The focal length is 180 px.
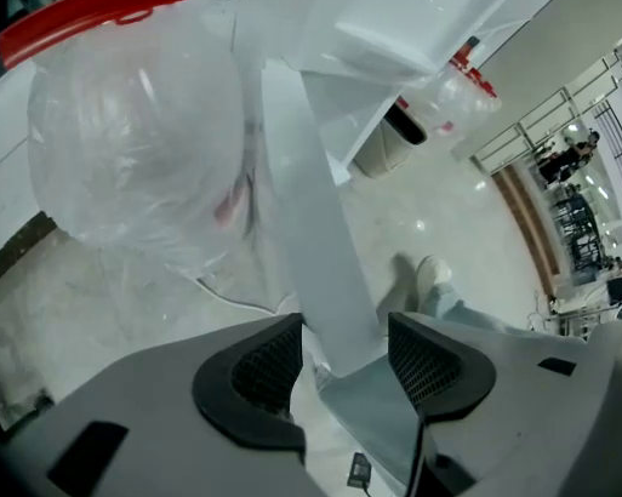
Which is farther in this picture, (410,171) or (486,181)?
(486,181)

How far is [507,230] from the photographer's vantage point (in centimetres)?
97.3

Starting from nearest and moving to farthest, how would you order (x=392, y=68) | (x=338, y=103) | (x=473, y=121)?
(x=392, y=68) → (x=338, y=103) → (x=473, y=121)

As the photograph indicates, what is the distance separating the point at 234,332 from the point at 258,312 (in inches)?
15.36

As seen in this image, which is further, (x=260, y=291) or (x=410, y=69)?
(x=260, y=291)

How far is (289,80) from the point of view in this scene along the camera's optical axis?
0.459ft

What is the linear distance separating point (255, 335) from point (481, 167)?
6.132 feet

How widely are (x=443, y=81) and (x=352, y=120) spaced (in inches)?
16.11

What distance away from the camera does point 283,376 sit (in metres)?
0.083

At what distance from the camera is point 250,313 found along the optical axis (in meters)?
0.432

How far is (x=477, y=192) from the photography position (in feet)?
3.071

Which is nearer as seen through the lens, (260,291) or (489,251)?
(260,291)

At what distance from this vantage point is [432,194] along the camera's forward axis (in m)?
0.749

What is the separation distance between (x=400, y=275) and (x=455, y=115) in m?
0.741

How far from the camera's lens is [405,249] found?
62.4 centimetres

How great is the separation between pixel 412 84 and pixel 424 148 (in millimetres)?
840

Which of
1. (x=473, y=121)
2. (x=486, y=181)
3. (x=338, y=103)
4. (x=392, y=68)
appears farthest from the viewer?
(x=486, y=181)

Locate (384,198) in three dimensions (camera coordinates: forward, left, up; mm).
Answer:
(652, -284, 193)

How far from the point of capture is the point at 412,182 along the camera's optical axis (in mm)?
725

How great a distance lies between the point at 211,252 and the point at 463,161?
159.7 cm

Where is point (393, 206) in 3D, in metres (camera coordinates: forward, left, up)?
(0.655, -0.320, 0.161)

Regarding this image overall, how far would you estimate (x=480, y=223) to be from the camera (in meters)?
0.850

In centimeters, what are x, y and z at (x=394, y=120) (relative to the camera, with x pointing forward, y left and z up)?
(55.9, -31.2, 49.5)
